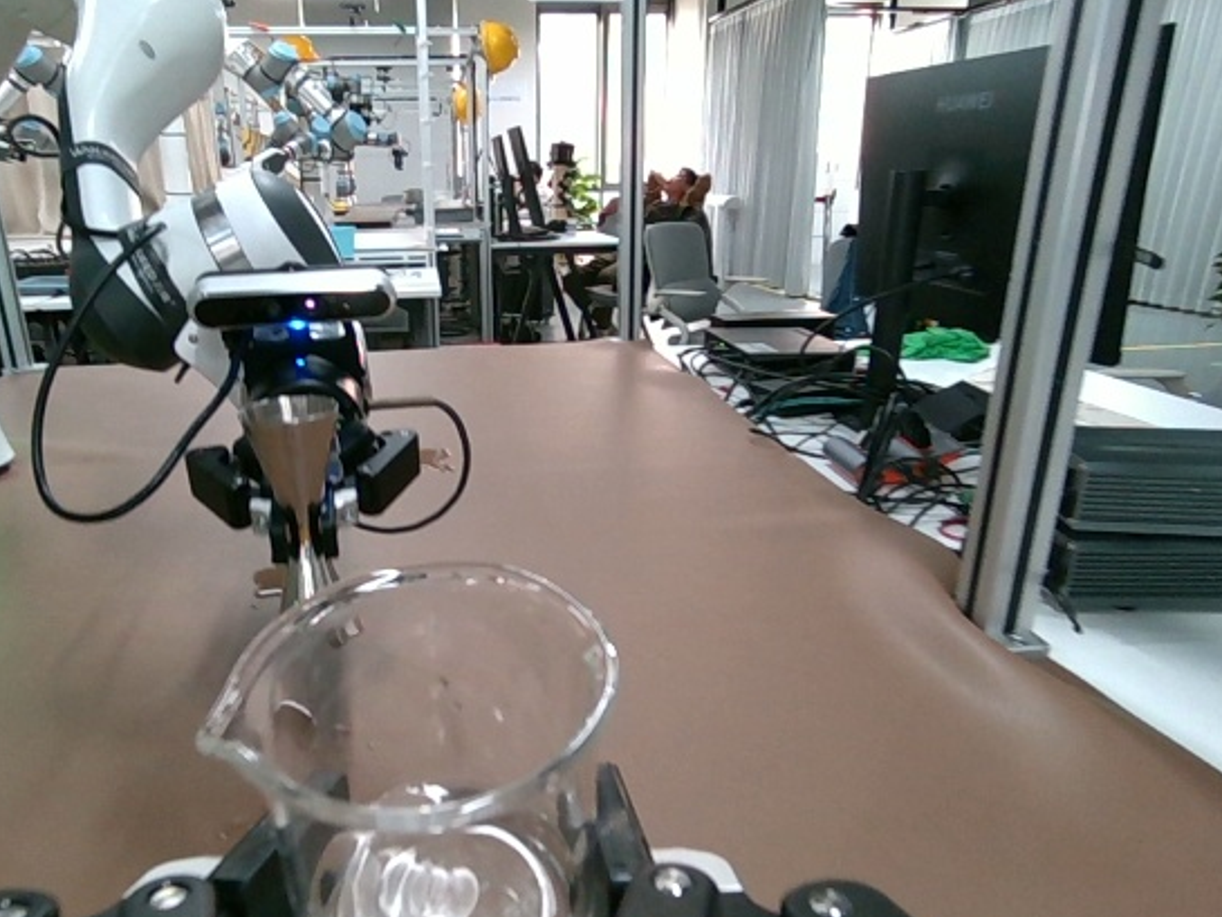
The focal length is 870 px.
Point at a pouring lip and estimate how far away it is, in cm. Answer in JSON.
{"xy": [299, 799], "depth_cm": 11.1}
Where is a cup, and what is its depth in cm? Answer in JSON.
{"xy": [413, 718], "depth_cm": 14.5}
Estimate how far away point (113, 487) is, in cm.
97.6
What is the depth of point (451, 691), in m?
0.14
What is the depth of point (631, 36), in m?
1.53
